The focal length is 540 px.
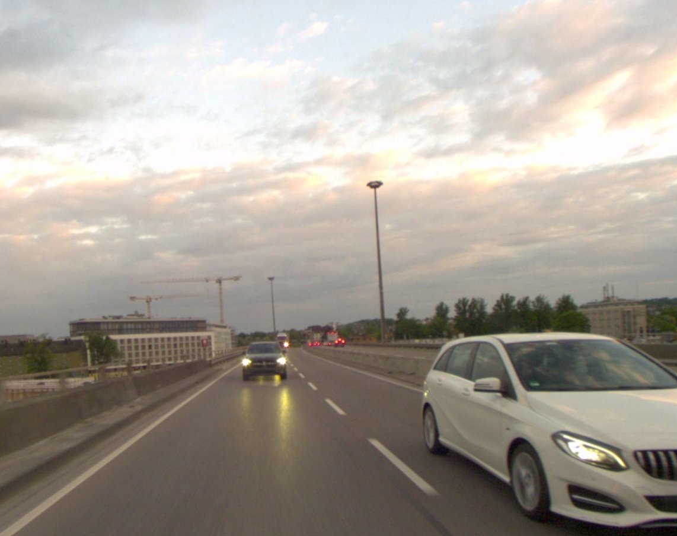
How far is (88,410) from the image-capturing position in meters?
9.39

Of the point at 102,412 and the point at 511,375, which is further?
the point at 102,412

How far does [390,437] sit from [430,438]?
6.78ft

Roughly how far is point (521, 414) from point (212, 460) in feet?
13.6

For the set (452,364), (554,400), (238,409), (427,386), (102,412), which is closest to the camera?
(554,400)

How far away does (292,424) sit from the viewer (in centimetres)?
1041

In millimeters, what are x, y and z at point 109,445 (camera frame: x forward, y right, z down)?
(8269, -3848, 2932)

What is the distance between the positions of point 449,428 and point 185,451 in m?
4.12

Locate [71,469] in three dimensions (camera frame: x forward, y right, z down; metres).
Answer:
(6.55, -3.61, 2.69)

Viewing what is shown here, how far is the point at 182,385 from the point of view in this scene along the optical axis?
18469 millimetres

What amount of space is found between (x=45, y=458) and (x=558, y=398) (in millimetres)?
6424

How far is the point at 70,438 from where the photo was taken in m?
7.99

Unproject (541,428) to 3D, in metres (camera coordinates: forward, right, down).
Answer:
(5.26, 1.88, 1.53)

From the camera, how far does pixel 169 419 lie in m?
11.3

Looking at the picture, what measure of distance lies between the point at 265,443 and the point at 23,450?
3.69 m

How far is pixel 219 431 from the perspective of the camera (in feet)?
31.9

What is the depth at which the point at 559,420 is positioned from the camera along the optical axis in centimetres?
541

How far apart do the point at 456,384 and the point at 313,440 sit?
3204 mm

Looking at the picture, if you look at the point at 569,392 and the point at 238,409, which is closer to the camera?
the point at 569,392

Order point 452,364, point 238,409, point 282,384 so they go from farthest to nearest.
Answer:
1. point 282,384
2. point 238,409
3. point 452,364

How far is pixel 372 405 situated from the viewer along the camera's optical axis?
1323 centimetres

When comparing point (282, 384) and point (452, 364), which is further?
point (282, 384)

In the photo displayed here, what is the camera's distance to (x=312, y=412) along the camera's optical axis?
40.2ft
